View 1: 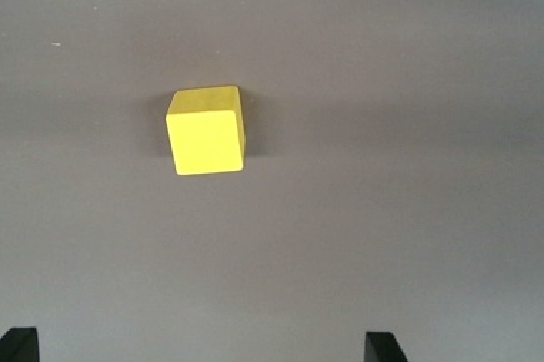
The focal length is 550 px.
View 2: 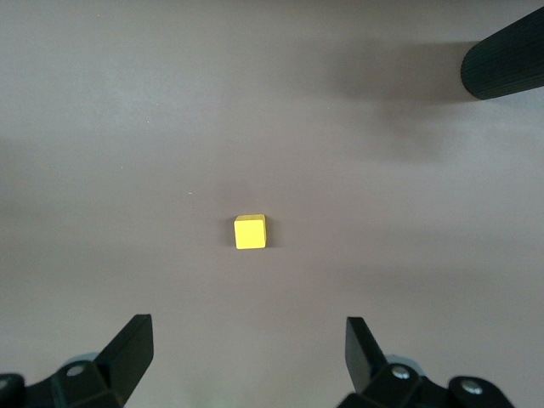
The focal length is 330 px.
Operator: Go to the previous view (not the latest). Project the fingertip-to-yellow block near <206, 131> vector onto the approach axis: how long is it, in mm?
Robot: Roughly 230 mm.
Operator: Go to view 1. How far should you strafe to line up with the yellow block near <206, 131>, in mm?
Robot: Best guess: 13 mm left.
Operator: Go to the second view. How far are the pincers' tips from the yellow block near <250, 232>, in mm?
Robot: My estimate: 392 mm.
